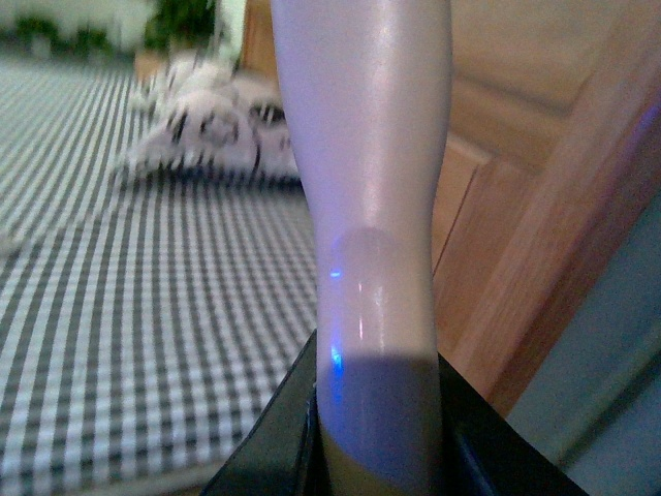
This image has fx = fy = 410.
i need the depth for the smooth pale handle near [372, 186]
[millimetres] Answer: 79 millimetres
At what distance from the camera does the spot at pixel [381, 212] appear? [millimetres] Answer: 78 millimetres
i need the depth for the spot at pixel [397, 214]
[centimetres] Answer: 7.9 centimetres
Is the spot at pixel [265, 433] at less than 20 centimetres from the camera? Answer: yep
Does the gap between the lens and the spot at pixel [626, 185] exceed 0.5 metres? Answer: nope
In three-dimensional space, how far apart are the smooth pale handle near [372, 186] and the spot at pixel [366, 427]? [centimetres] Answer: 4.3 centimetres
